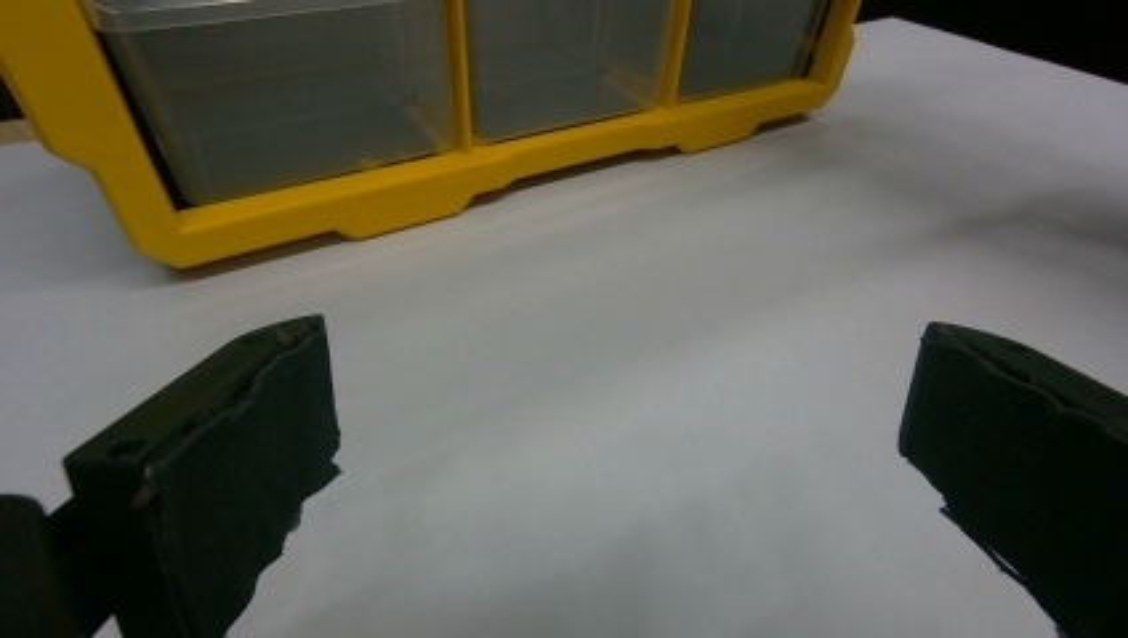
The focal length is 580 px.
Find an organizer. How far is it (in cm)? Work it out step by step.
Position in the image: (400, 200)
Opposite edges: (35, 134), (751, 134)
Size in the image = 751 - 35 = 716 px
True size ≈ 32.9 cm
Distance from the camera = focal length × true size / size in the image = 580 × 32.9 / 716 = 26.7 cm
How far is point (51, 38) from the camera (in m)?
0.165
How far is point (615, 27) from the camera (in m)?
0.275
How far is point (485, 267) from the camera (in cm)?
24.3
